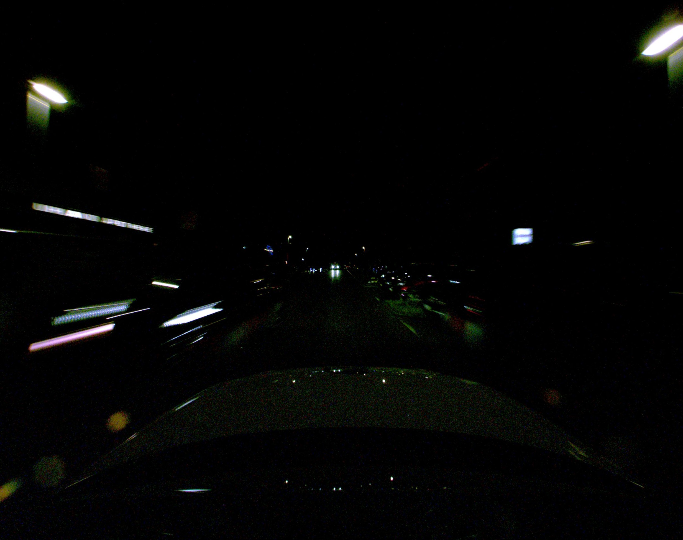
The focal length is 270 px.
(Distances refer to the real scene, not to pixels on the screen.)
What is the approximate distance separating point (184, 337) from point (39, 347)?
6.18ft

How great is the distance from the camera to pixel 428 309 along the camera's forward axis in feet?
22.2

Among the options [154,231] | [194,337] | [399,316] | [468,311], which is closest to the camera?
[194,337]

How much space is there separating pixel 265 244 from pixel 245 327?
31049mm

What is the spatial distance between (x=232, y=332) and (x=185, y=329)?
1.94 feet

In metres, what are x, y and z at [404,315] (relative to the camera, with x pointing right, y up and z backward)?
(1.88, -1.34, -8.02)

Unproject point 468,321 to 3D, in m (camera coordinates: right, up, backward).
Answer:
(1.77, -0.71, -3.74)

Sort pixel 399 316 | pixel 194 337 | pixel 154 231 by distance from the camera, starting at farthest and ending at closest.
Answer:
pixel 154 231
pixel 399 316
pixel 194 337

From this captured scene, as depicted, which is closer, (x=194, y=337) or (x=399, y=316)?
(x=194, y=337)

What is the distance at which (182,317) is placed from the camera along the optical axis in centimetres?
348

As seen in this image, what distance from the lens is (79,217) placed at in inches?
481

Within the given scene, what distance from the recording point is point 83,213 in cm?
1248

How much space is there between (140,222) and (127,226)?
942mm

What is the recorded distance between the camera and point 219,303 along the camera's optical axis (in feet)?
12.8

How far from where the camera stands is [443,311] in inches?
205

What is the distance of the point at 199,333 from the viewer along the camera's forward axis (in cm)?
359

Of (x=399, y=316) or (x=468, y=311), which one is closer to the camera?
(x=468, y=311)

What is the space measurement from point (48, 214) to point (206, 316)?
13.0 m

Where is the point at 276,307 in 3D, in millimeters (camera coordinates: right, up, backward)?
(-1461, -853, -6129)

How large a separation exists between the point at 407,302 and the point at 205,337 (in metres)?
7.59

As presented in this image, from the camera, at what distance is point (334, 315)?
835 cm

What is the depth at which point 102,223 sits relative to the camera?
1343 centimetres

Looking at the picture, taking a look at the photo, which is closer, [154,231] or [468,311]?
[468,311]
